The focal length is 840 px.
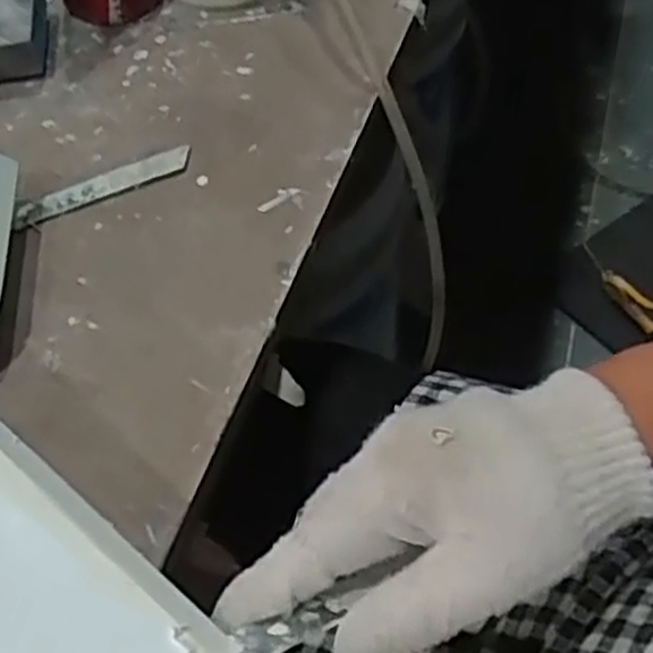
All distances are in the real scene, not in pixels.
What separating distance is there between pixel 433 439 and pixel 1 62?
0.372 m

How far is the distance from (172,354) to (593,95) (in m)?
1.623

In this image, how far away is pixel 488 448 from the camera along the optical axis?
0.936 ft

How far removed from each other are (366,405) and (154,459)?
21.3 centimetres

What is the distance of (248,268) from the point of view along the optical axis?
0.420 meters

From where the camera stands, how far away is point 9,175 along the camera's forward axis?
1.378 feet

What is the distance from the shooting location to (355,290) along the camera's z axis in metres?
0.775

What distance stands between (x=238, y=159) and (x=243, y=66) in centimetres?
8.3

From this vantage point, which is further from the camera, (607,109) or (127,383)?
(607,109)

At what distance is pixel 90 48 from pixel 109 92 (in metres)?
0.049

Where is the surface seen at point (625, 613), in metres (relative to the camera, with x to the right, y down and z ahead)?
(0.113, 0.108, 0.332)

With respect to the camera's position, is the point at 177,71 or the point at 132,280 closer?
the point at 132,280

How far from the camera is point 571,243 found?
1516 millimetres

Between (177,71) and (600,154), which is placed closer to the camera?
(177,71)

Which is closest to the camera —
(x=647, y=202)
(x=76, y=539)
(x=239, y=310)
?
(x=76, y=539)

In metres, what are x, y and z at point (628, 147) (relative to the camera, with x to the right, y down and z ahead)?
(0.632, -0.375, 1.753)

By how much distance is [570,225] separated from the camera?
5.134ft

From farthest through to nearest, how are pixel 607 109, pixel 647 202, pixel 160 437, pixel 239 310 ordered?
pixel 607 109 > pixel 647 202 > pixel 239 310 > pixel 160 437

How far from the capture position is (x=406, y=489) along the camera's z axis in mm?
281

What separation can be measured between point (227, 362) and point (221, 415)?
0.028 m

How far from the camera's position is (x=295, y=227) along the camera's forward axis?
43.4 centimetres

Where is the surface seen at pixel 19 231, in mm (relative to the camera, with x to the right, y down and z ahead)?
(-162, -50, 433)

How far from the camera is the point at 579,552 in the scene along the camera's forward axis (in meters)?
0.285
